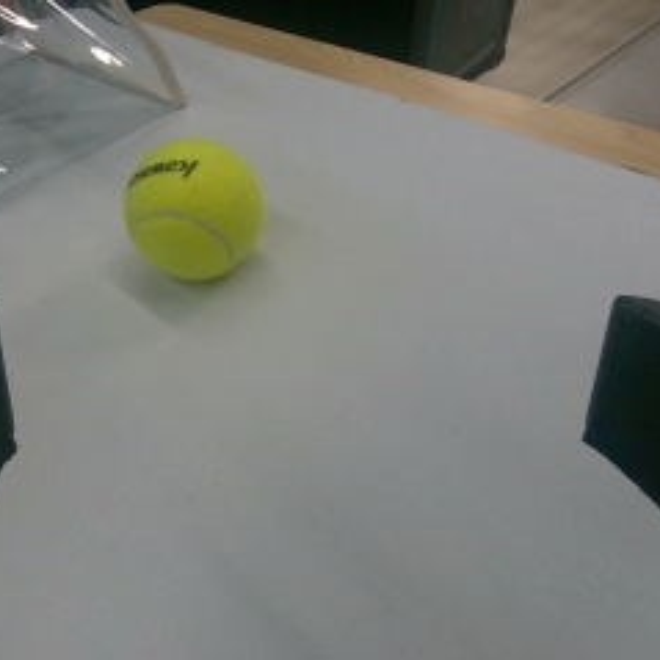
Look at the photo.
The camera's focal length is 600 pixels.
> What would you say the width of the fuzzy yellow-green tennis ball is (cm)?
About 6.2 cm
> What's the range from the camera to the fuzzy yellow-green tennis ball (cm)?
About 25.9 cm
